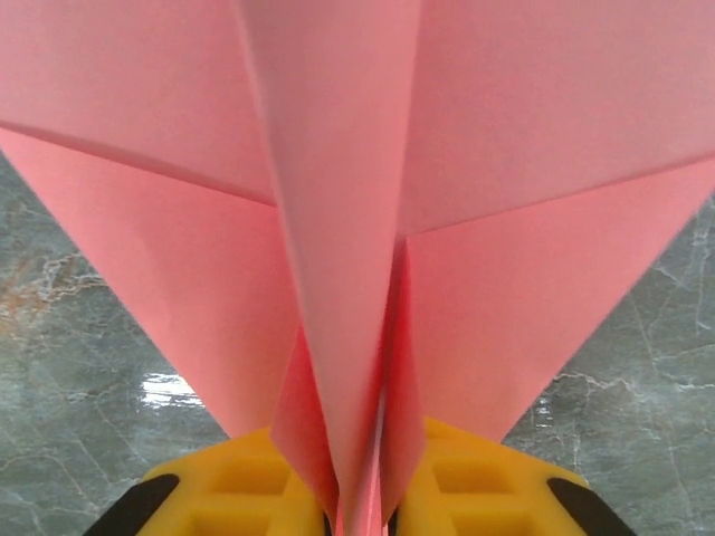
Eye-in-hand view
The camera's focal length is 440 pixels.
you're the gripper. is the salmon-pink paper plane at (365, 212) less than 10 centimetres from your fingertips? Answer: Yes.
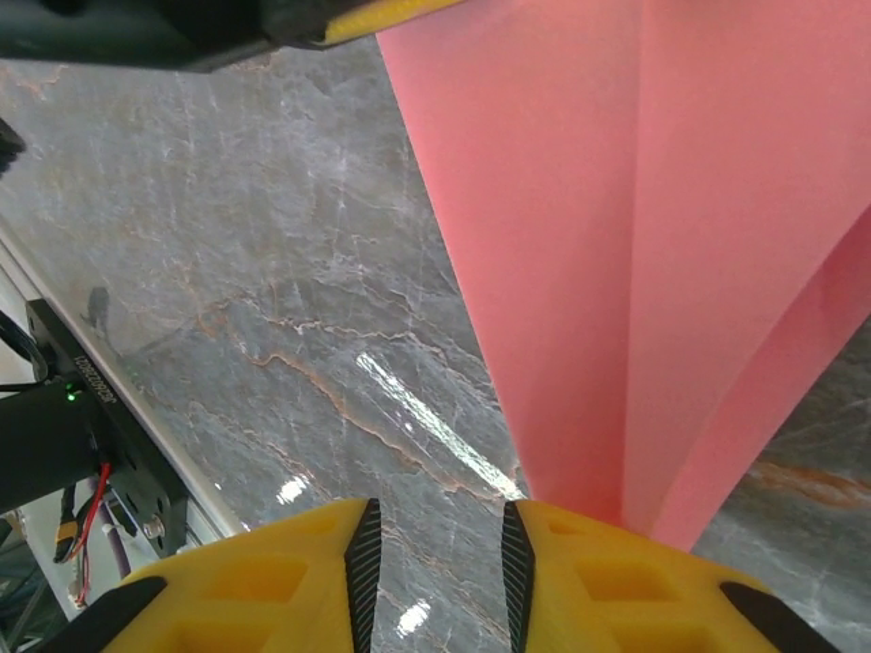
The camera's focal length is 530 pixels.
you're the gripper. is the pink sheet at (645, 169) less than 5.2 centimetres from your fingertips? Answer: No.
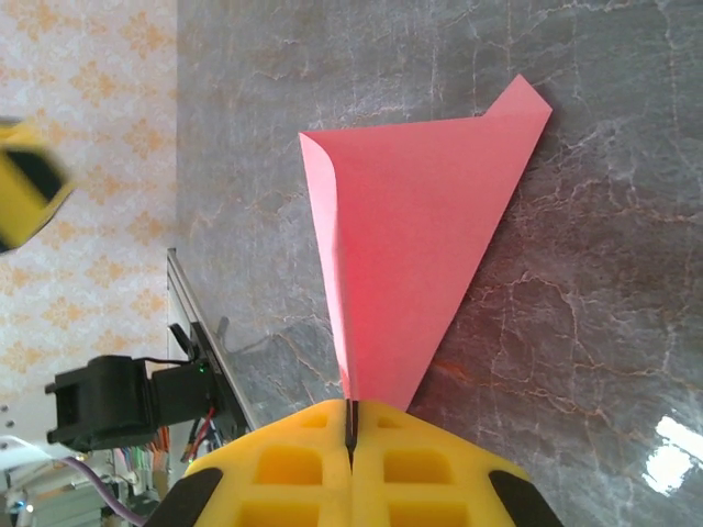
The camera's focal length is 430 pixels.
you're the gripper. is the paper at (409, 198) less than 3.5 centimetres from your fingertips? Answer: No.
